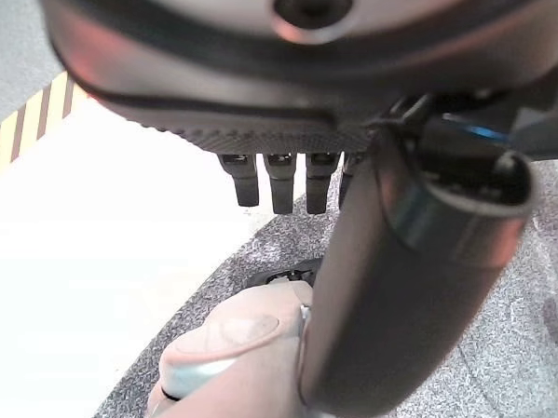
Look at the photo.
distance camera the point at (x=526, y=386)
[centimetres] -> I'd say 47 centimetres.
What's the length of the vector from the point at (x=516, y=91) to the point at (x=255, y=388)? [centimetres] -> I get 13 centimetres.
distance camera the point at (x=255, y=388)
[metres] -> Roughly 0.12 metres.
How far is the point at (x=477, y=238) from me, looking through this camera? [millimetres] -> Somewhere near 58 millimetres.
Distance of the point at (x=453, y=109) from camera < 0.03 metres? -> Nope
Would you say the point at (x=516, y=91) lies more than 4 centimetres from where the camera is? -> Yep
